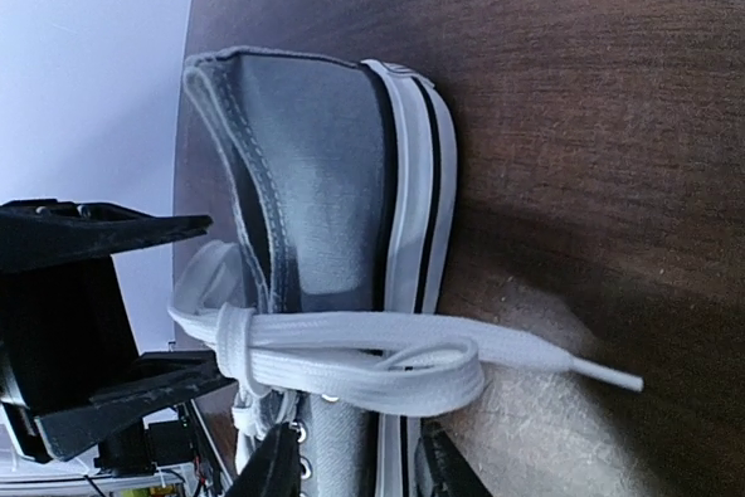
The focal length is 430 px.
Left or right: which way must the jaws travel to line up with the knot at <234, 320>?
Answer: Left.
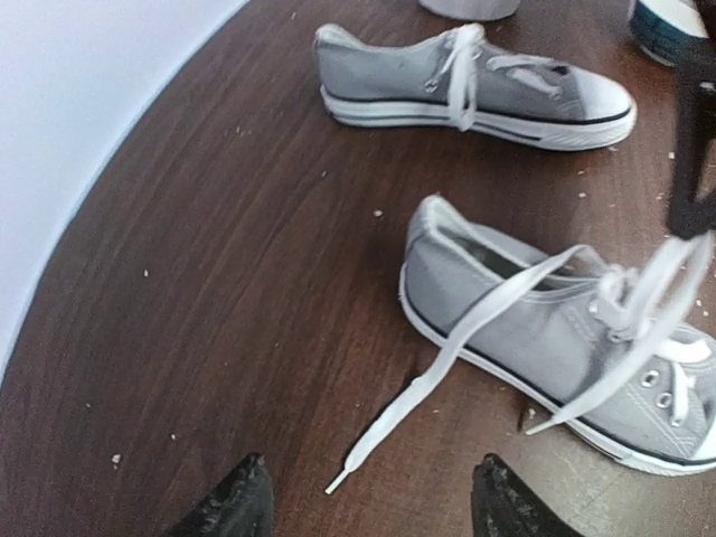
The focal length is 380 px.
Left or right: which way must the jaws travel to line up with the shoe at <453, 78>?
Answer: Right.
